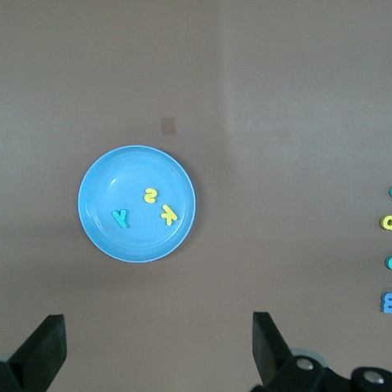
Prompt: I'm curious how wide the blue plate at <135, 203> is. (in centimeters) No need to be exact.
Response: 20 cm

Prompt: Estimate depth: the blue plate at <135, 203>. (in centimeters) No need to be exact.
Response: 55 cm

